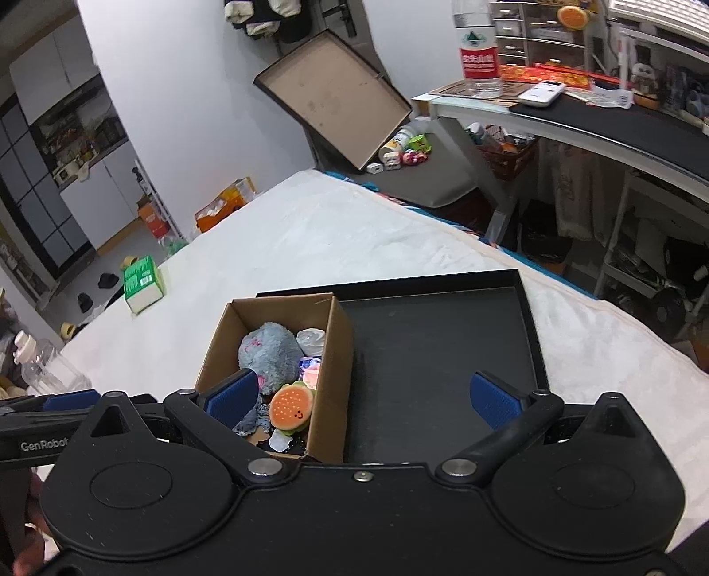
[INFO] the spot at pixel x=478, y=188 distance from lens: 29.6 inches
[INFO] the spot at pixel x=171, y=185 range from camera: 57.3 inches
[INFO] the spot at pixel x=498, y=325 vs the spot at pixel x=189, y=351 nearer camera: The spot at pixel x=498, y=325
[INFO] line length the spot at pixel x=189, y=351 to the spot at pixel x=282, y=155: 60.6 inches
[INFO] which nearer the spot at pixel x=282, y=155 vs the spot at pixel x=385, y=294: The spot at pixel x=385, y=294
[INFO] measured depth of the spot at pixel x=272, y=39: 53.8 inches
